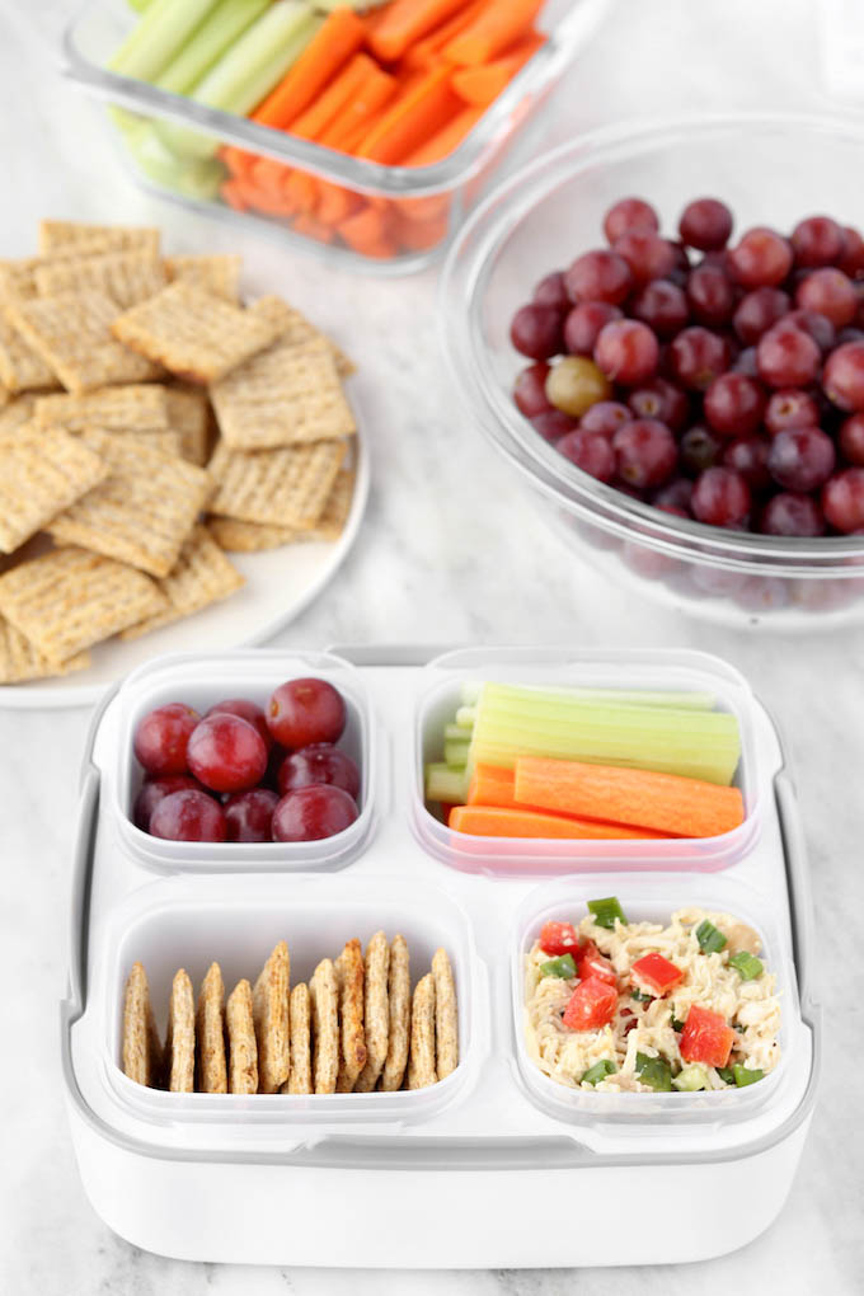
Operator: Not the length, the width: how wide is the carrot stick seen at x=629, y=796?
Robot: 14 mm wide.
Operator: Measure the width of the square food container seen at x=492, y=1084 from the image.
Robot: It's about 190 mm across.
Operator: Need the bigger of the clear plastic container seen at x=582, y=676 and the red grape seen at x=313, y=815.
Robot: The clear plastic container is larger.
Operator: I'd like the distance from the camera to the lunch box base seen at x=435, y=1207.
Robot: It's about 541 mm away.
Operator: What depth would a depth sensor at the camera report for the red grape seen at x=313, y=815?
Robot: The depth is 582 mm.
